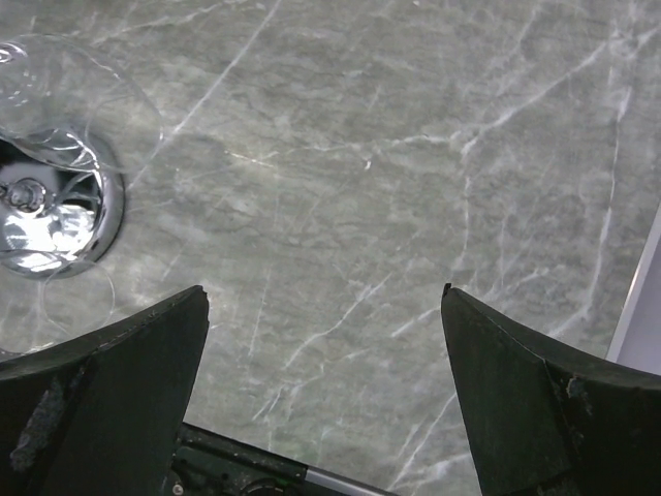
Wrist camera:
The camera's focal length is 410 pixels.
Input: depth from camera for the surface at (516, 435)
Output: ~9 centimetres
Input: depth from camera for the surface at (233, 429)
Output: ~37 centimetres
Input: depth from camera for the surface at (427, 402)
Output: ~37 centimetres
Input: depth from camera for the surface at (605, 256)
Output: ~36 centimetres
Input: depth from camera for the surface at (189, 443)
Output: ~37 centimetres
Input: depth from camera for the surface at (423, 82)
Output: ~37 centimetres
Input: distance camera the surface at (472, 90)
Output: ~36 centimetres
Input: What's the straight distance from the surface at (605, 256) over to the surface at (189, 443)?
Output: ~42 centimetres
